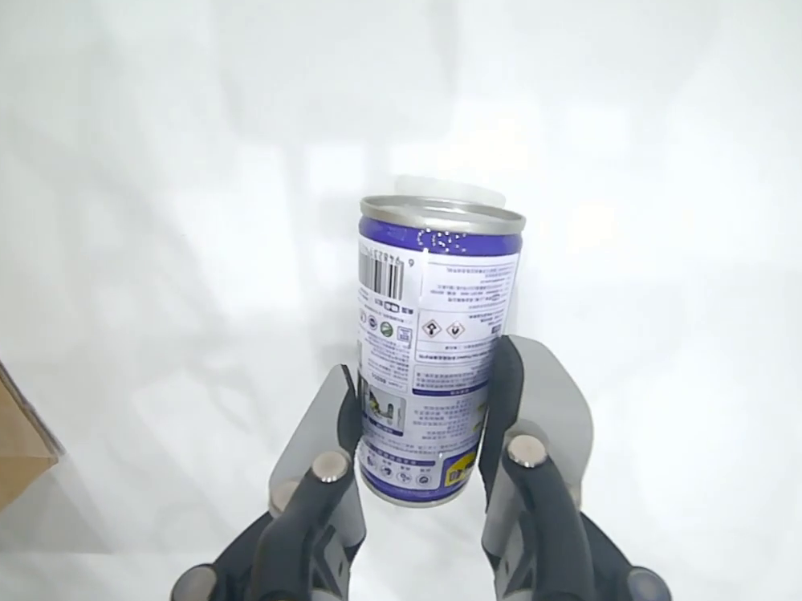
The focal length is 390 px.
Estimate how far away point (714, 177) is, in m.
0.119
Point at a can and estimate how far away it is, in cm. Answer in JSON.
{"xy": [437, 265], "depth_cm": 8.7}
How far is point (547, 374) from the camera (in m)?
0.099
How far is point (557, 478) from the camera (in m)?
0.079
